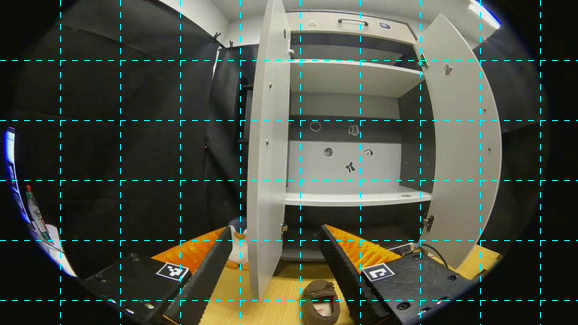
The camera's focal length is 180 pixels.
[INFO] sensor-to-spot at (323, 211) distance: 65.8 centimeters
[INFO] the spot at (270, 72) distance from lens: 23.1 centimeters
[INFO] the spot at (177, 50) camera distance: 58.7 centimeters
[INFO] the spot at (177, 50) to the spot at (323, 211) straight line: 106.0 centimeters
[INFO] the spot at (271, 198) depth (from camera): 29.0 centimeters
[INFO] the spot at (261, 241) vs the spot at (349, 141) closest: The spot at (261, 241)
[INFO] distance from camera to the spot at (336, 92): 67.4 centimeters
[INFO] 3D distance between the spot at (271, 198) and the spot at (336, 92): 59.3 centimeters
